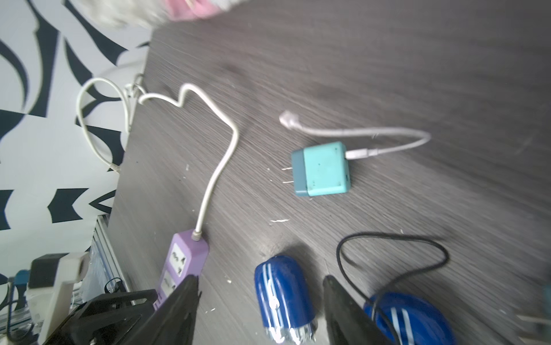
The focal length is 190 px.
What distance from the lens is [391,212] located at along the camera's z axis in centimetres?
16.1

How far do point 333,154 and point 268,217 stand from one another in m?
0.108

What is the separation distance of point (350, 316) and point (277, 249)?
0.533 ft

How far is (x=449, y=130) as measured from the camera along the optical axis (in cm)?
14.2

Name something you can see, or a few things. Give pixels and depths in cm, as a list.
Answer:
- blue shaver (283,295): 17.9 cm

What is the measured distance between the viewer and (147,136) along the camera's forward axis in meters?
0.408

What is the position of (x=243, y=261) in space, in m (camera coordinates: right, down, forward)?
(-0.029, 0.107, 0.252)

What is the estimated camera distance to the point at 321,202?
0.195m

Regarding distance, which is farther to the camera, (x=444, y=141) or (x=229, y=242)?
(x=229, y=242)

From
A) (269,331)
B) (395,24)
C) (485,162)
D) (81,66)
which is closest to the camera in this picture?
(485,162)

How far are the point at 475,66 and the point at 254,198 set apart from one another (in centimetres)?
21.9

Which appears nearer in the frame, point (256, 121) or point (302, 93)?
point (302, 93)

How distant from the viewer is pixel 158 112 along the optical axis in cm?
38.3

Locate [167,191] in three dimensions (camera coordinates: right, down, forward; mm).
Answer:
(-182, 31, 357)

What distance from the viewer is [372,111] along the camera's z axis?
0.560 ft

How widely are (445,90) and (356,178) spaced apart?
0.087 m

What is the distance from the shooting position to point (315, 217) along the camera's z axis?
0.198 m

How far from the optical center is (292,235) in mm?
212
